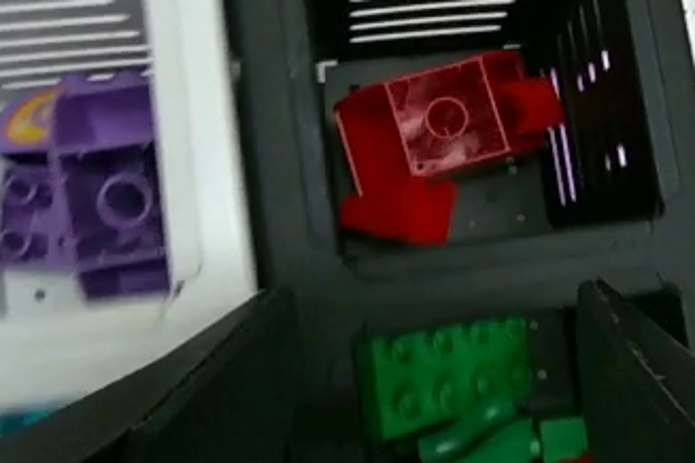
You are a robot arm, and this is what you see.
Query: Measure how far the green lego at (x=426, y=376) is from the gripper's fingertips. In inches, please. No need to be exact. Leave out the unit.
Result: 4
